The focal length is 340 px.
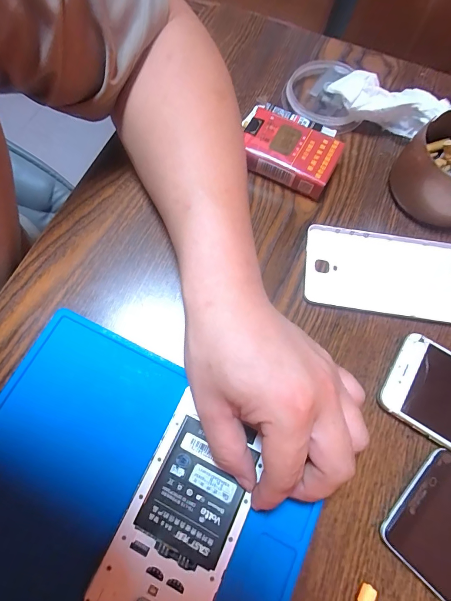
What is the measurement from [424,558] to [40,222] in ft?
2.036

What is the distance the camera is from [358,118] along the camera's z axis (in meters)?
0.335

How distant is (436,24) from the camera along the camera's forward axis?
86.1cm

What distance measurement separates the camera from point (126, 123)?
26.2cm

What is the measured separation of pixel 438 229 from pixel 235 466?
26.6 centimetres

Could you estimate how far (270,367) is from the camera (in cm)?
18.2

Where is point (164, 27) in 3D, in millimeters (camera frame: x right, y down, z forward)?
(-45, -198, 247)

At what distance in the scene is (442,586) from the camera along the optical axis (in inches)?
8.11

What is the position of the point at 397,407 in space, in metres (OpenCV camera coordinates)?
(0.120, 0.076, 0.243)

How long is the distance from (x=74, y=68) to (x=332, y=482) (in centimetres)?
31.1

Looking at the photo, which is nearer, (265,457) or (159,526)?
(265,457)

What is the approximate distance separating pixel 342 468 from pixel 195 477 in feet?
0.301

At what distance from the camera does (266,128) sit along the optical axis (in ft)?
1.005

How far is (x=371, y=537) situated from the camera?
8.65 inches

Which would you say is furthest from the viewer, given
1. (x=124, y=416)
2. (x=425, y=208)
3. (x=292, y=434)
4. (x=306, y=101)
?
(x=306, y=101)

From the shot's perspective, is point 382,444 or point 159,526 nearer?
point 159,526

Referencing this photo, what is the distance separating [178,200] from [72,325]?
123 mm

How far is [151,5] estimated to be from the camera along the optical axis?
24.0cm

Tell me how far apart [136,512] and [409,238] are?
29.6 centimetres

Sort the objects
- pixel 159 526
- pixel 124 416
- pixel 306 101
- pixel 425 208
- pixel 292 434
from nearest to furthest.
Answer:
pixel 292 434
pixel 159 526
pixel 124 416
pixel 425 208
pixel 306 101

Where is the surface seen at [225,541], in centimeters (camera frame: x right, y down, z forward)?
(-0.1, 14.9, 20.3)

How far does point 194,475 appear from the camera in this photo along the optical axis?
21.7cm
